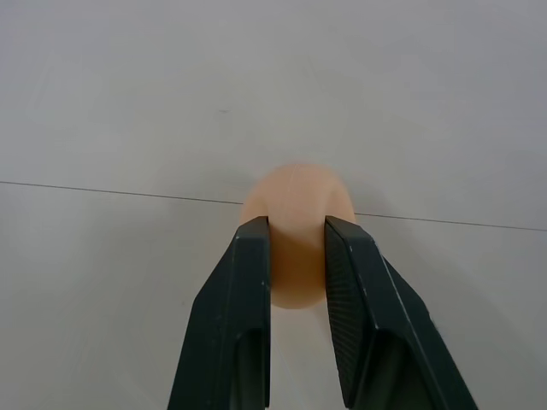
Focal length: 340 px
How far into the scene is pixel column 294, row 166, counting from the camera? Tell me briefly. -> The depth of pixel column 294, row 166 is 0.101 m.
Out of pixel column 284, row 305 and pixel column 214, row 300, which is closer in? Answer in a sentence. -> Of pixel column 284, row 305 and pixel column 214, row 300, the camera is closer to pixel column 214, row 300.
does the camera sit more than 0.3 m from pixel column 429, row 217 -> no
Depth of pixel column 49, row 181 minus depth of pixel column 308, row 247? Answer in a sentence. -> From the viewpoint, pixel column 49, row 181 is farther than pixel column 308, row 247 by approximately 0.045 m.
How far away from the viewer does pixel column 469, row 222 sit? Answer in a sentence. -> Measured from the camera, pixel column 469, row 222 is 0.133 m away.
What's the 3D distance pixel column 294, row 166 to pixel column 469, row 222? Answer in a sentence. -> Pixel column 294, row 166 and pixel column 469, row 222 are 0.081 m apart.
Distance, pixel column 284, row 305 to pixel column 308, row 247? Answer in a sentence. -> The distance from pixel column 284, row 305 to pixel column 308, row 247 is 0.018 m.
